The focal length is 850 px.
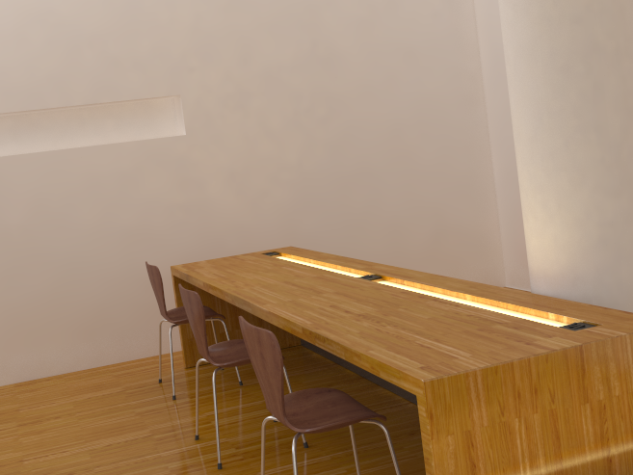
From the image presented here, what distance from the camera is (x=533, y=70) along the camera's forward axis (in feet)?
9.08

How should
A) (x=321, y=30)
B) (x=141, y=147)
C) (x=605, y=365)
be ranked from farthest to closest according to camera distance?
(x=321, y=30) > (x=141, y=147) > (x=605, y=365)

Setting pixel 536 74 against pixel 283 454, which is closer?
pixel 536 74

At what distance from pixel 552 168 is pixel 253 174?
3.11 meters

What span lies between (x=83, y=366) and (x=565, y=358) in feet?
12.5

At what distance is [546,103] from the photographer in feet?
9.03

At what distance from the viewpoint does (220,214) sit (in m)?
5.59

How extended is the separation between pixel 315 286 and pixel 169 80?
7.81ft

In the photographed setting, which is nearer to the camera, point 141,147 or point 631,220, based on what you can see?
point 631,220

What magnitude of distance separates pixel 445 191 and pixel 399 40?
3.67 ft

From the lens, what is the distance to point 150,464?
11.4 feet

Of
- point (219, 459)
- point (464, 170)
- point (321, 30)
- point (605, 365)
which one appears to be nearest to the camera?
point (605, 365)

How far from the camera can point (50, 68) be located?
5165mm

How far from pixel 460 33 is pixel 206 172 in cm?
213

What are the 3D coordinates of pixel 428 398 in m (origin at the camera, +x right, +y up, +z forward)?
(0.26, -0.38, 2.05)

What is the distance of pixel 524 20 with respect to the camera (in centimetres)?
276

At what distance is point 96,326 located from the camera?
17.5 ft

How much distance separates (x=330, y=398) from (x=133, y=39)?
3.32 m

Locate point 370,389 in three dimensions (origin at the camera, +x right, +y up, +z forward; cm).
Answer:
(26, -73, 417)

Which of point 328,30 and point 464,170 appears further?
point 464,170

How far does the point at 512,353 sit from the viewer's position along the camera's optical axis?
219 centimetres

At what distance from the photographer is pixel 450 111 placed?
6.14m

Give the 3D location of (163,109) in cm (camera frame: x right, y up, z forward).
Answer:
(-102, 86, 564)
